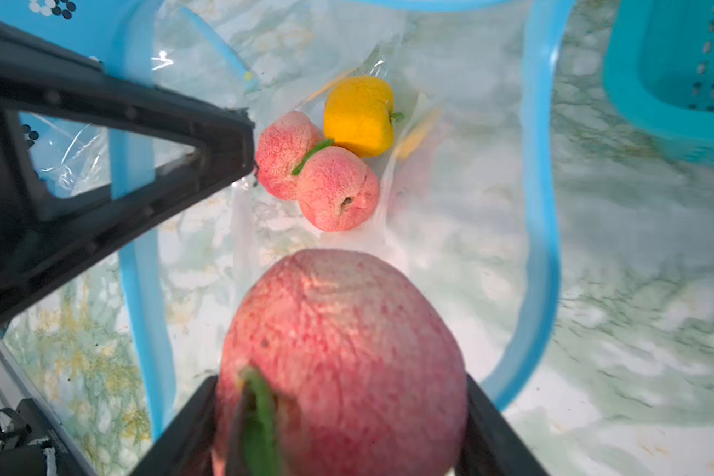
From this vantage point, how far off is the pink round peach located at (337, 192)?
Around 27.8 centimetres.
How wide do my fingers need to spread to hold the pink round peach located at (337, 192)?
Around 6.5 centimetres.
